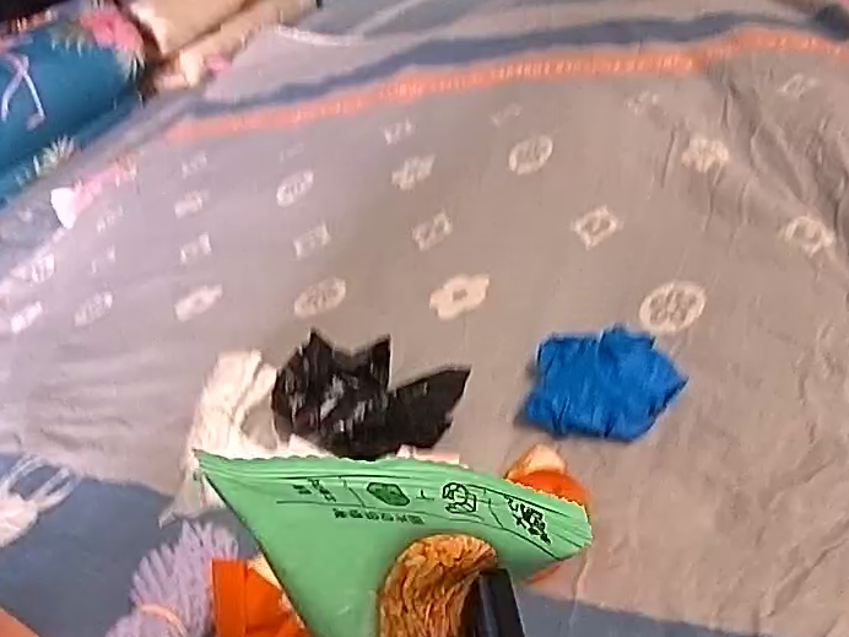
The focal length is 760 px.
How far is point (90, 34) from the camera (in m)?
1.444
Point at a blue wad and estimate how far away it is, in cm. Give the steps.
Pixel: (600, 379)
Edges: (530, 378), (683, 389)
Apparent span = sqrt((683 - 530)^2 + (389 - 378)^2) = 153 px
True span: about 8.4 cm
Depth = focal length * true span / apparent span = 760 * 8.4 / 153 = 41.7 cm
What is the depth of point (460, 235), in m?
0.608
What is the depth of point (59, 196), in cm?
104.8
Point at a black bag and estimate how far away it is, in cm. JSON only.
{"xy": [355, 392], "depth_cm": 44.6}
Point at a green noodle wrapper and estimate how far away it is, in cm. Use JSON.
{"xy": [404, 551], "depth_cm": 11.0}
